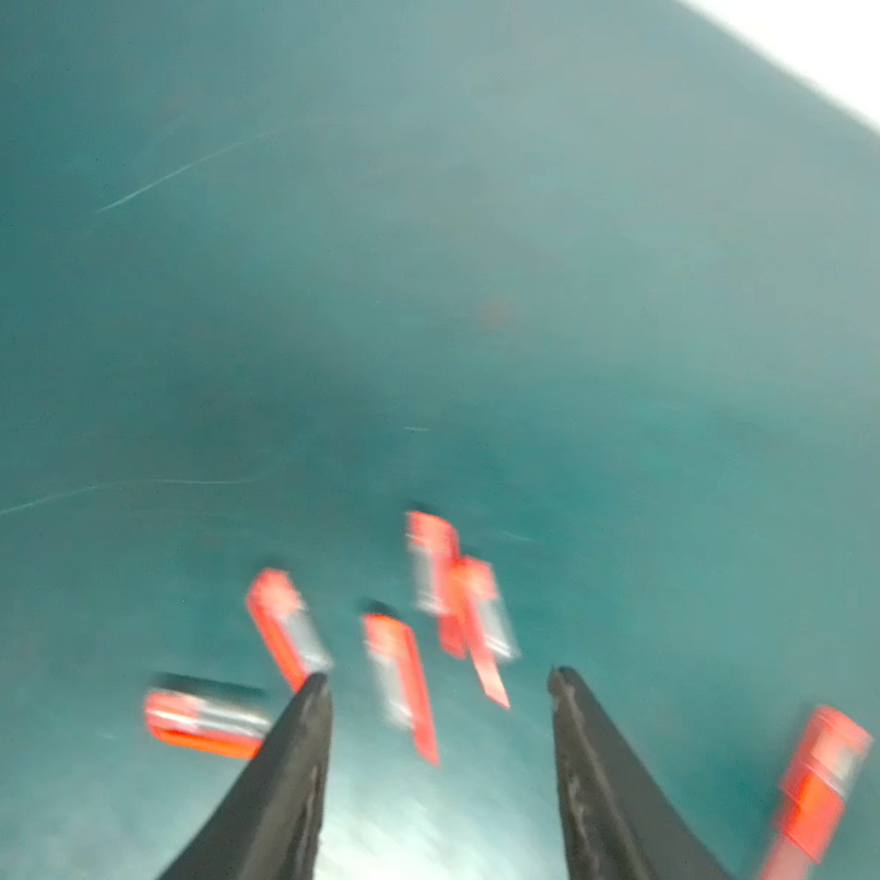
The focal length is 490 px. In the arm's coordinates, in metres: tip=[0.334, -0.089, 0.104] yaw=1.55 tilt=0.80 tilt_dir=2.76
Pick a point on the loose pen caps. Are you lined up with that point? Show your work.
Loose pen caps: pixel (400, 679)
Going straight down, the gripper lands at: (353, 640)
Gap right in the picture ≈ 0.018 m
Gap up in the picture ≈ -0.014 m
Picture right, in the arm's axes = (cos(yaw), sin(yaw)) = (cos(1.55), sin(1.55)) = (0.021, 1.000)
Picture up, in the arm's axes = (-sin(yaw), cos(yaw)) = (-1.000, 0.021)
Move = gap right × picture right + gap up × picture up = 0.018 × (0.021, 1.000) + (-0.014) × (-1.000, 0.021) = (0.014, 0.018) m
Goal = tip + move = (0.334, -0.089) + (0.014, 0.018) = (0.348, -0.071) m
Distance to move = √(0.014² + 0.018²) = 0.023 m
Lined up (within 0.02 m)? 0.023 ≥ 0.02, so no
